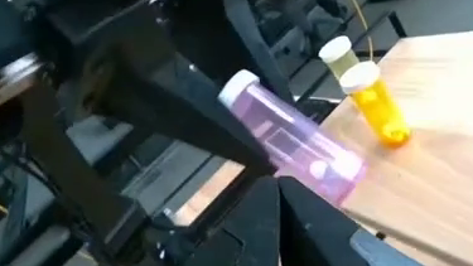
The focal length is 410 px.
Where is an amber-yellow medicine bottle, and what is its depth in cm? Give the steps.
Location: (362, 85)
Edges: (354, 65), (394, 147)
Apparent span = √((394 - 354)² + (147 - 65)²) = 91 px
Physical span ≈ 6.5 cm
Depth = focal length × physical span / apparent span = 410 × 6.5 / 91 = 29.3 cm
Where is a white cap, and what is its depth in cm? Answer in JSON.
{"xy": [244, 78], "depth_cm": 17.7}
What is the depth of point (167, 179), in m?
3.12
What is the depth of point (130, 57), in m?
0.15
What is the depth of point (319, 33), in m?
3.35
